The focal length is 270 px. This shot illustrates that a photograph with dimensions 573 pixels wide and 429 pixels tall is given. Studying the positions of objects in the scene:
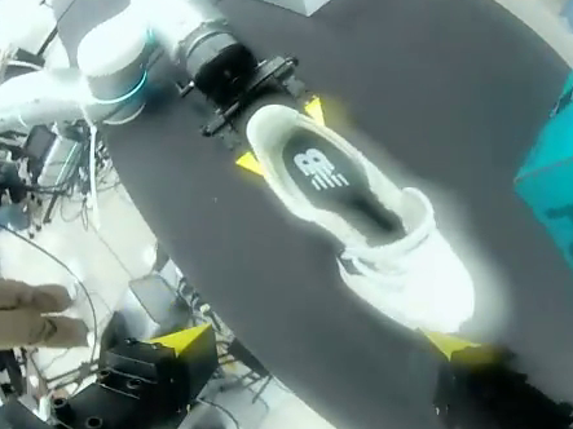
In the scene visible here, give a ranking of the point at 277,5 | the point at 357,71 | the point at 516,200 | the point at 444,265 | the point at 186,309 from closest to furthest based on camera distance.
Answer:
the point at 444,265, the point at 516,200, the point at 357,71, the point at 277,5, the point at 186,309

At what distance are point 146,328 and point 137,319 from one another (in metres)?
0.05

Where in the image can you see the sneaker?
(360, 209)

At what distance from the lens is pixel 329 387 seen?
11.63 inches

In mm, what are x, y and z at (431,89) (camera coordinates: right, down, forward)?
(180, -165, 290)

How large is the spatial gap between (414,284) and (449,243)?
0.09 m

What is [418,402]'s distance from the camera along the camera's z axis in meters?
0.26

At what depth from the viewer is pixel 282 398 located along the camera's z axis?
97.6 centimetres

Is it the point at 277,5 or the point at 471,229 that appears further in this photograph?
the point at 277,5

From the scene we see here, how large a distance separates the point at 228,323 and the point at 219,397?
0.76 meters

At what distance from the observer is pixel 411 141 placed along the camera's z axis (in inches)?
11.52

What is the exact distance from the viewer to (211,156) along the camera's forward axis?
35.9 centimetres

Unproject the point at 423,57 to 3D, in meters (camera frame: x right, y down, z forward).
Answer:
(0.179, -0.220, 0.294)

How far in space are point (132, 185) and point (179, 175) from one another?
4.07 inches

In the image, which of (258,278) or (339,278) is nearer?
(339,278)

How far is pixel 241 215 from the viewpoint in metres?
0.34

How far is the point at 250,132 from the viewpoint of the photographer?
227mm

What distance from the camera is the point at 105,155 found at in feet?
4.72
